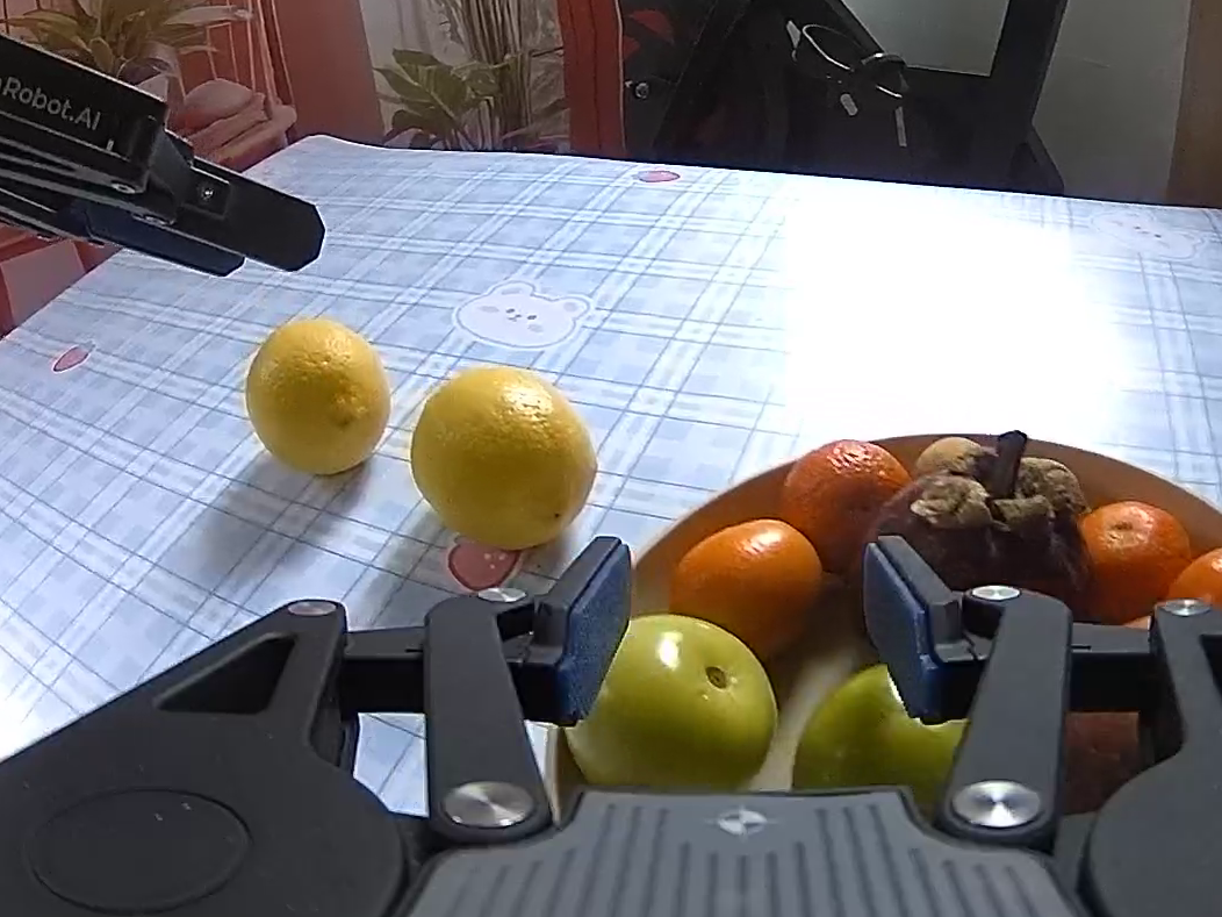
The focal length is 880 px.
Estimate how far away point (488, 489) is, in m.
0.24
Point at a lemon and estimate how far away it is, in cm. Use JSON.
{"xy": [500, 448], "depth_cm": 24.5}
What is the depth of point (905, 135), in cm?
101.0
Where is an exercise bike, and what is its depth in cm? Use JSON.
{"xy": [750, 65], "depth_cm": 119.5}
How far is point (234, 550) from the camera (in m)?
0.26
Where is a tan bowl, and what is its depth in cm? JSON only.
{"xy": [835, 647], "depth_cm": 22.4}
